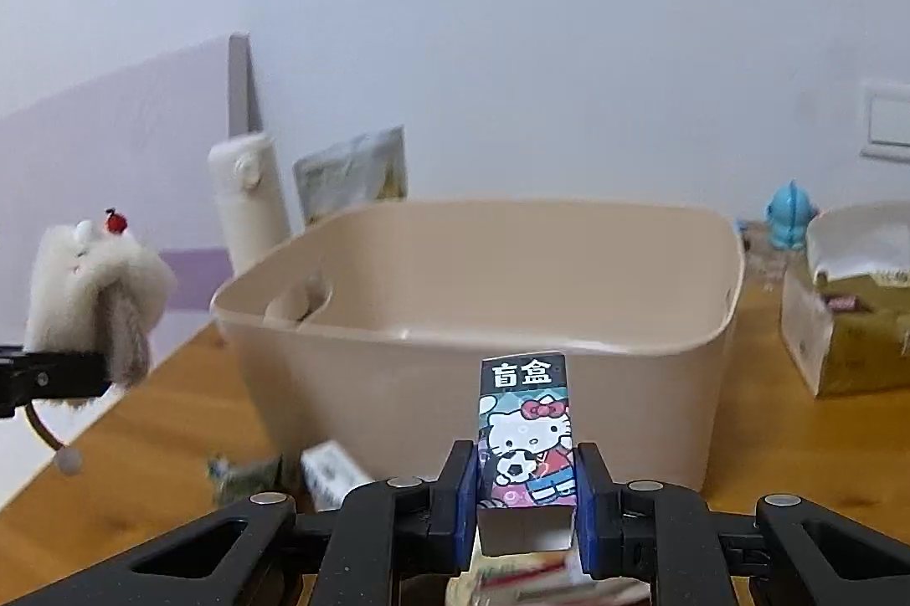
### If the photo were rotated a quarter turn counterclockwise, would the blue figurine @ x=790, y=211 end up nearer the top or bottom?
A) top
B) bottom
A

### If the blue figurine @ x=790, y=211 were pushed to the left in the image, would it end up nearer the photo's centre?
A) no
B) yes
B

